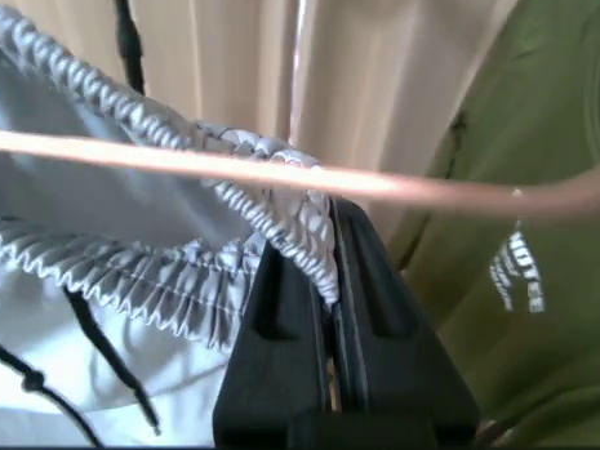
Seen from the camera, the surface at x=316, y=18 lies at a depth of 64.0 centimetres.
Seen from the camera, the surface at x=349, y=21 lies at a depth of 65.3 centimetres.
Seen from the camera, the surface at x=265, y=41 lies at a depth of 73.5 centimetres.
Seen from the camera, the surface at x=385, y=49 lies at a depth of 67.8 centimetres.
